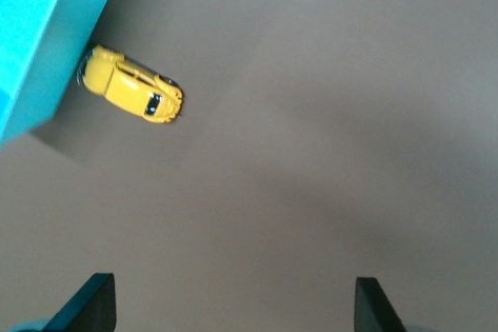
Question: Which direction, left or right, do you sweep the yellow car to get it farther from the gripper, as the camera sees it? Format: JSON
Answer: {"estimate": "left"}

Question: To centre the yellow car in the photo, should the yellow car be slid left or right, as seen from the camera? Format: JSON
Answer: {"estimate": "right"}

